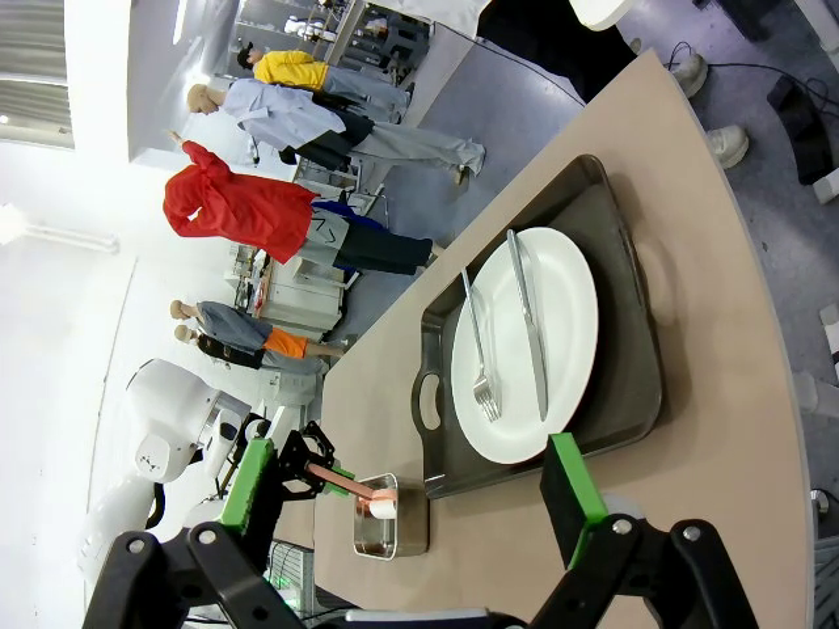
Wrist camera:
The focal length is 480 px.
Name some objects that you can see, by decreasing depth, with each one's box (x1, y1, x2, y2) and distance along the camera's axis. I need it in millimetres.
1. metal square container: [354, 473, 429, 561], 610 mm
2. silver fork: [461, 270, 501, 422], 542 mm
3. silver knife: [507, 229, 548, 422], 477 mm
4. white plate: [451, 228, 598, 464], 469 mm
5. dark gray tray: [412, 156, 663, 499], 378 mm

